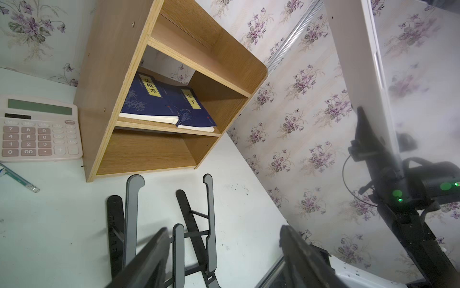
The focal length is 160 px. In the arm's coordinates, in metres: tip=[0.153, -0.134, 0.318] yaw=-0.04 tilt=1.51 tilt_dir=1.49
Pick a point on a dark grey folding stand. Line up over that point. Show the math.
Dark grey folding stand: at (210, 217)
Where the gripper would land: below the image
Error right in the image ≈ 0.123 m
Error up in the image ≈ 0.192 m
Image right, in the arm's axes = (cos(yaw), sin(yaw)) = (cos(-0.04), sin(-0.04)) = (0.999, -0.040)
Image up, in the arm's axes = (-sin(yaw), cos(yaw)) = (0.040, 0.999)
Move = error right · image right + error up · image up = 0.123 · (0.999, -0.040) + 0.192 · (0.040, 0.999) = (0.131, 0.187) m
Goal = tip + move = (0.153, -0.134) + (0.131, 0.187) = (0.284, 0.053) m
Length of the move = √(0.131² + 0.187²) = 0.228 m
Lined up before the move (within 0.02 m)? 0.228 ≥ 0.02, so no
